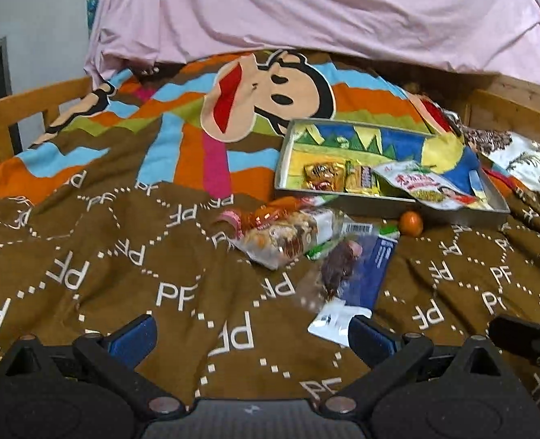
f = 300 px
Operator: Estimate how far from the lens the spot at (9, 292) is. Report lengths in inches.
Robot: 5.6 in
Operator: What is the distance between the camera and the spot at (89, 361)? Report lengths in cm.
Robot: 6.8 cm
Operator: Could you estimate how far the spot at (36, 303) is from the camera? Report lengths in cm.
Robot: 15.3 cm
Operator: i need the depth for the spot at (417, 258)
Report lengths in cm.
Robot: 29.6 cm
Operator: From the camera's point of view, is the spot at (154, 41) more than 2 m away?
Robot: no
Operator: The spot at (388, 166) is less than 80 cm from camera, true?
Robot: yes
